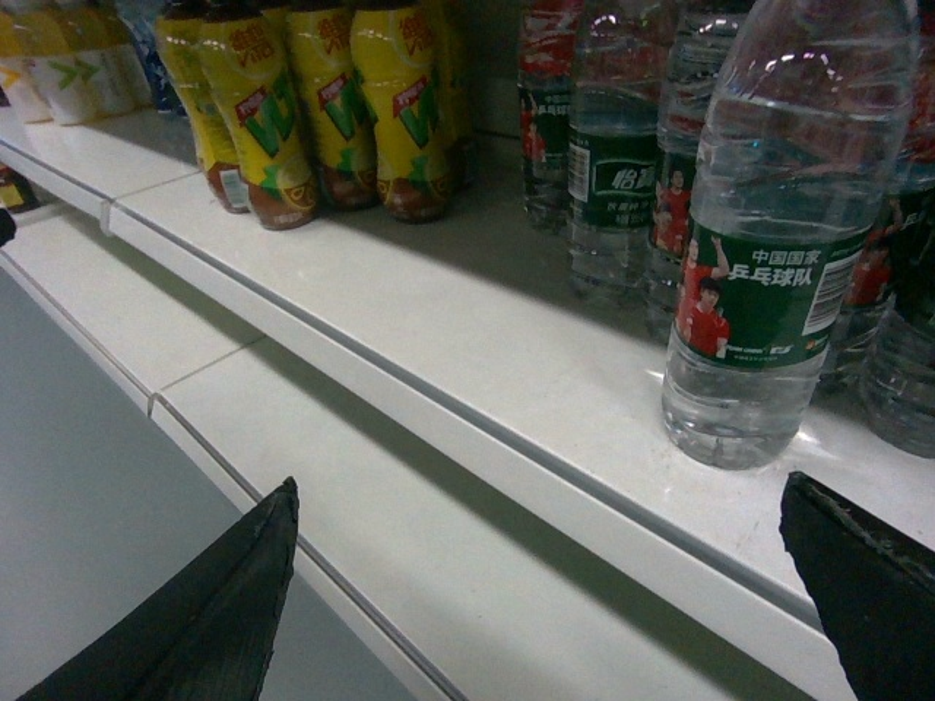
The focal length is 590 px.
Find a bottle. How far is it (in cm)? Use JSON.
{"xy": [775, 249], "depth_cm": 20.4}
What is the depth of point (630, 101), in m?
0.305
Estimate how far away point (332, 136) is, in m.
0.515
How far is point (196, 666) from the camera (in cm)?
7.0
